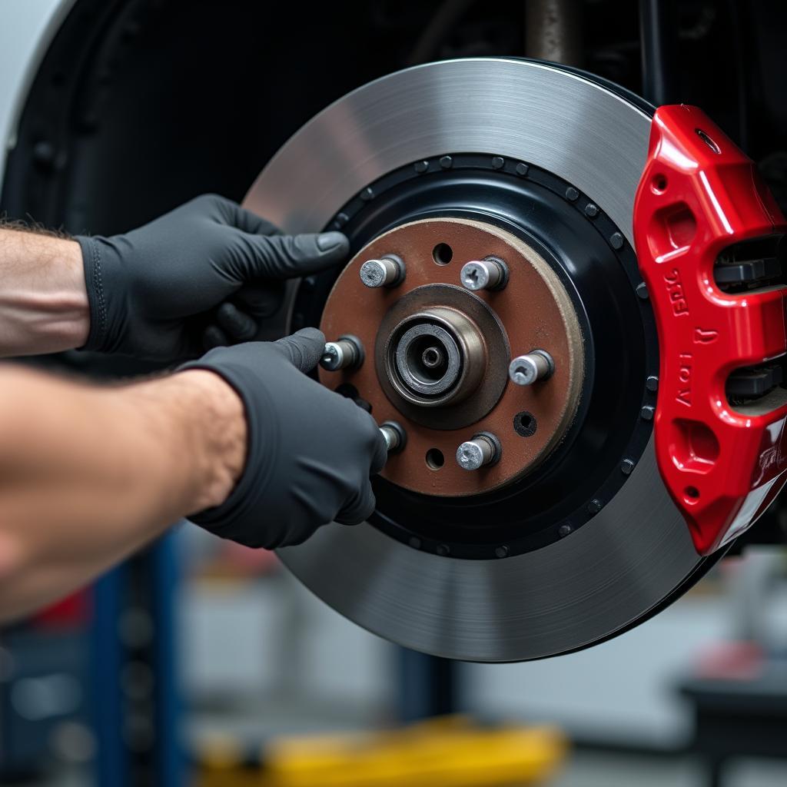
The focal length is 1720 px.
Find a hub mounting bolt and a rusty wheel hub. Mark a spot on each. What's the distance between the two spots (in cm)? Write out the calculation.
Hub mounting bolt: pixel (383, 272), depth ~ 98.5 cm
Rusty wheel hub: pixel (459, 353), depth ~ 96.1 cm
Gap across the image ~ 6.3 cm
Depth gap = 98.5 - 96.1 = 2.4 cm
Distance = sqrt(gap across the image**2 + depth gap**2) = sqrt(6.3**2 + 2.4**2) = 6.7 cm
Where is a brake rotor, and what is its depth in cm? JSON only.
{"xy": [594, 436], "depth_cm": 96.8}
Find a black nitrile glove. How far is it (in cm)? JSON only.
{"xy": [194, 280], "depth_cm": 108.3}
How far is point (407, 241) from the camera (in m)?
0.993
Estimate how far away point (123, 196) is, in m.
1.220
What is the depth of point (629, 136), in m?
0.939
